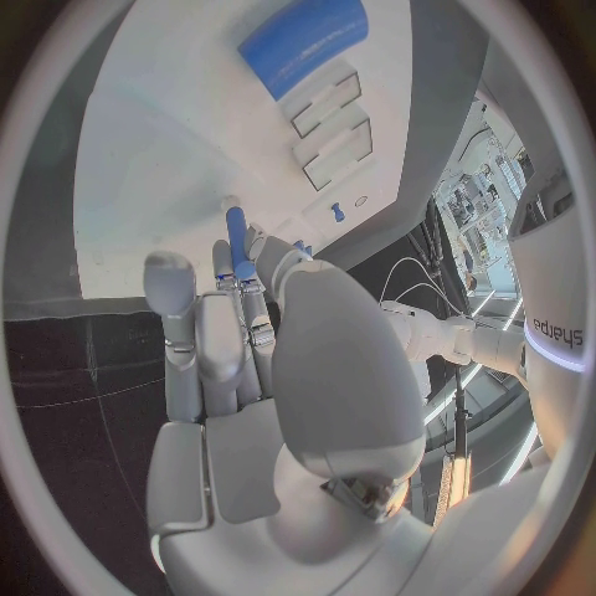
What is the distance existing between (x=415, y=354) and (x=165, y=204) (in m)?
0.463

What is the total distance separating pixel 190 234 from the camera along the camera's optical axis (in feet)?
0.490

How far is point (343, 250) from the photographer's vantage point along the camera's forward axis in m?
0.441

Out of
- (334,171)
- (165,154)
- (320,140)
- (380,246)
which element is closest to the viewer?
(165,154)

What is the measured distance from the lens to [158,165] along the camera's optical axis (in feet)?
0.255

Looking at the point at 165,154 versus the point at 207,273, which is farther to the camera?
the point at 207,273

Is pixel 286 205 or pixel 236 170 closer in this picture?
pixel 236 170

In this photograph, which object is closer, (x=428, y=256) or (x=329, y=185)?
(x=329, y=185)

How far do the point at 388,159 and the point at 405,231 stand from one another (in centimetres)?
51.1

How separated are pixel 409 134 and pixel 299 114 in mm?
158

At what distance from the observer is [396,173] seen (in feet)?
0.665

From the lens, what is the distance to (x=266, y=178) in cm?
14.0

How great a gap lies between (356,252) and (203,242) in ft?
1.574

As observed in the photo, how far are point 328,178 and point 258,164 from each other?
0.068m

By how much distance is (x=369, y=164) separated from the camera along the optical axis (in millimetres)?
170

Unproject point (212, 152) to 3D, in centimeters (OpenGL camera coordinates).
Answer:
(-5.7, 8.4, -9.6)

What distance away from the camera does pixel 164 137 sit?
0.224 ft

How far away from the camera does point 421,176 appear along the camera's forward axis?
0.235 metres

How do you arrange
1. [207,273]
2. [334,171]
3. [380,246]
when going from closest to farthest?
[334,171]
[207,273]
[380,246]

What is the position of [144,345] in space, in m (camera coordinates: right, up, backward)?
(-0.646, -0.170, -0.556)

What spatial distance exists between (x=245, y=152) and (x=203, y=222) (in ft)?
0.234

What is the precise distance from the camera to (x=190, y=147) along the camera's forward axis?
0.272 ft

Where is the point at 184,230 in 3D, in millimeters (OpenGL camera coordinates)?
(-106, 53, -141)
